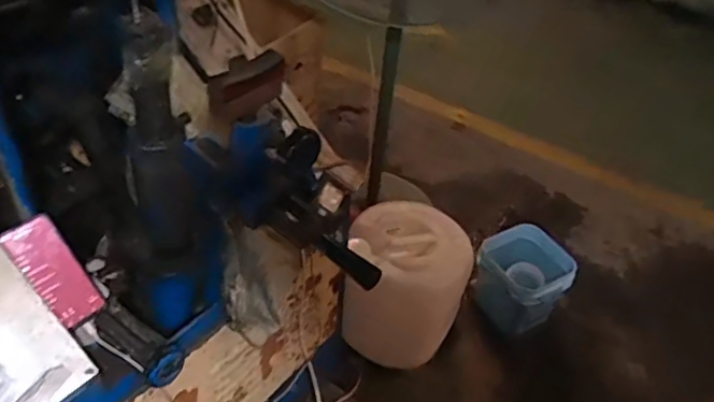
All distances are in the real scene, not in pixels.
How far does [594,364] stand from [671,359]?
0.214 metres

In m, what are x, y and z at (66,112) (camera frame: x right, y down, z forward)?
(-0.441, -0.134, 0.914)

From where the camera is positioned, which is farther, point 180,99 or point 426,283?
point 426,283

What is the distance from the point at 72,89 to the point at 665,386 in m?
1.577

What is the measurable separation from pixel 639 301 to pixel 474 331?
0.526m

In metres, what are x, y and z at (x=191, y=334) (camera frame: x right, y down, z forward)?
(-0.237, 0.192, 0.866)

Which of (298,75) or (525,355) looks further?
(525,355)

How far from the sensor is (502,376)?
5.118 feet

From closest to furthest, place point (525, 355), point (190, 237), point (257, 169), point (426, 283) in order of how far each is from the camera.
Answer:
point (257, 169), point (190, 237), point (426, 283), point (525, 355)

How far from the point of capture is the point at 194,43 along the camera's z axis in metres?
0.973

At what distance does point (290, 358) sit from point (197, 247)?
377 mm

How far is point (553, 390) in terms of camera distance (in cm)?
157.2

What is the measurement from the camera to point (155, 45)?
708 millimetres

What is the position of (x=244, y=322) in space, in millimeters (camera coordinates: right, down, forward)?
(-171, 186, 920)

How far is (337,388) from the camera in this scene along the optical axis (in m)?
1.416

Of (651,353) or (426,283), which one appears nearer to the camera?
(426,283)

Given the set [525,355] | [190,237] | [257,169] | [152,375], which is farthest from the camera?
[525,355]

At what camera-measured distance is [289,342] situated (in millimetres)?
1148

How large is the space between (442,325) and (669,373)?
67.8cm

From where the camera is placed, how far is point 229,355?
100.6 cm

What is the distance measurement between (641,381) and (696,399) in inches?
5.38

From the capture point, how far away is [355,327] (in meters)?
1.489

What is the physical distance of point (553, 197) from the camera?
2.137 metres
